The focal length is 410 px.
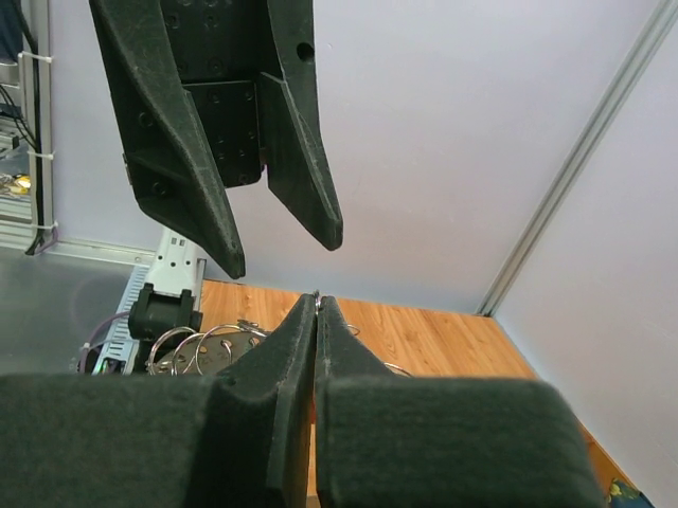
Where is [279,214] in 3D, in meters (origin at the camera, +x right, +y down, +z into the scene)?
(-0.117, -0.077, 0.854)

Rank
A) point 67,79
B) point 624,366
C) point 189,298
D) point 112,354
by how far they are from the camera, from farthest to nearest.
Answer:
point 624,366 → point 67,79 → point 112,354 → point 189,298

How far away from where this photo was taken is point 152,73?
0.455 ft

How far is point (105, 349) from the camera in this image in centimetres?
60.5

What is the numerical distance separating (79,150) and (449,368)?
2.604ft

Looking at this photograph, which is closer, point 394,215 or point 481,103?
point 481,103

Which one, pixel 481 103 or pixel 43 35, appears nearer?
pixel 43 35

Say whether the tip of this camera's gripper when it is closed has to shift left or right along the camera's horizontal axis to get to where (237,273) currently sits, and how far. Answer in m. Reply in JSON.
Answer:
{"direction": "left", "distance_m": 0.026}

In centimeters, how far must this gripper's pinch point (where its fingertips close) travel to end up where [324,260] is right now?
78.6

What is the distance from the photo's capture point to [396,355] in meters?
0.803

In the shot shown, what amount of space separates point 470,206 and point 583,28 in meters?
0.393

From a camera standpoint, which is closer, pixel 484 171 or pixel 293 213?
pixel 293 213

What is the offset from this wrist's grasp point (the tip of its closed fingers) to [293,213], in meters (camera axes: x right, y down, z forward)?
(-0.012, -0.036, 0.031)

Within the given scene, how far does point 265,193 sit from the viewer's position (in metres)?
0.823

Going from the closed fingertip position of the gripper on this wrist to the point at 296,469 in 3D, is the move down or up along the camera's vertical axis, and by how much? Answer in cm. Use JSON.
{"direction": "down", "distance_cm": 1.7}

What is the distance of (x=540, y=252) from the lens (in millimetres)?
964

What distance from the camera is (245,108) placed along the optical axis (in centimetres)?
18.8

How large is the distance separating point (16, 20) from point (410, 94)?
24.69 inches

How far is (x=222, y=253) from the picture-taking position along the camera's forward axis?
13.7cm

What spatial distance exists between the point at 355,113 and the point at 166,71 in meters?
0.670

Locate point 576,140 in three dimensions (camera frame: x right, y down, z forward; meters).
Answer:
(0.525, -0.242, 0.889)

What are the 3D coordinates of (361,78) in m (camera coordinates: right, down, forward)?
(0.047, -0.312, 0.743)

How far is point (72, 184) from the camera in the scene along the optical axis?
73.9cm

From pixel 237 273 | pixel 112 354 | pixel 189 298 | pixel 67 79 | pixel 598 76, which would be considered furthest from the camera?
pixel 598 76

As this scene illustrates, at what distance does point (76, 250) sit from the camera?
0.772 metres

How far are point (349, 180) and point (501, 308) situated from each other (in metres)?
0.540

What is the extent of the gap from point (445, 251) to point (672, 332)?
448 mm
